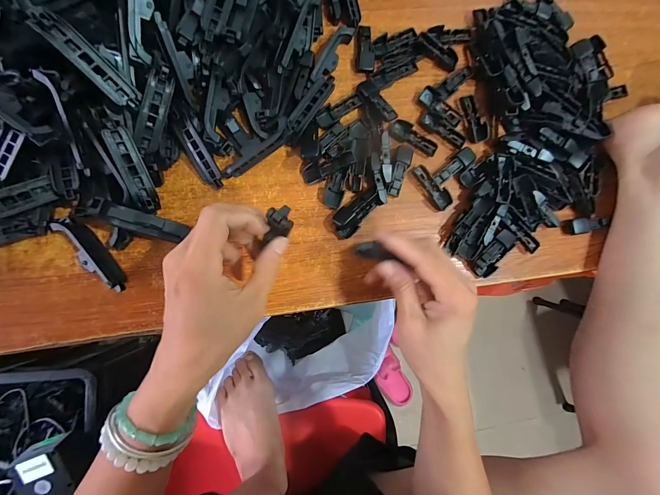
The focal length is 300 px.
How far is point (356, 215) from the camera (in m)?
0.277
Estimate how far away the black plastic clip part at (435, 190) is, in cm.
30.4
